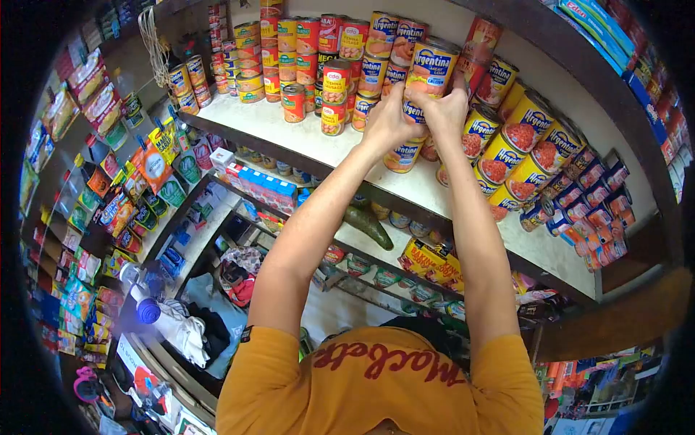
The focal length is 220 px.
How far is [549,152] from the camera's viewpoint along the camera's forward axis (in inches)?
10.00

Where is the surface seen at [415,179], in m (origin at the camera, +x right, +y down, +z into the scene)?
(0.118, -0.079, 0.459)

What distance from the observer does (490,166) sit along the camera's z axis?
1.130ft

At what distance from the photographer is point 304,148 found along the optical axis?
1.363 feet

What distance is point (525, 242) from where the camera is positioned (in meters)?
0.418

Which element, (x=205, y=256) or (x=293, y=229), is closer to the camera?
(x=293, y=229)

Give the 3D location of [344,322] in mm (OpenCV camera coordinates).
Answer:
(-94, 633, 1212)

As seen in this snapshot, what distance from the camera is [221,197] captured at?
100.0 centimetres

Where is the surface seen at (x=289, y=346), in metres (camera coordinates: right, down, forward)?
(-0.075, 0.140, 0.201)

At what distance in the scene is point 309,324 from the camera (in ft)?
3.975

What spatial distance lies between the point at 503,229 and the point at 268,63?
2.256 ft

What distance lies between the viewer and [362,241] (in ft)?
2.299

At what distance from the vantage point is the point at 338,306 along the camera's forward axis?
1.273 metres

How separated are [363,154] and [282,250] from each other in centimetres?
16.9

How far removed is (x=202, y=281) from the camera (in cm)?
81.5

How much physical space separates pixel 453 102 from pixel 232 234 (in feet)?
4.292

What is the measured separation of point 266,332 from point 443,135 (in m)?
0.328

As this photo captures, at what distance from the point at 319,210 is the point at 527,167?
0.363 m

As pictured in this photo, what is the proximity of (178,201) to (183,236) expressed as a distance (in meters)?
0.353
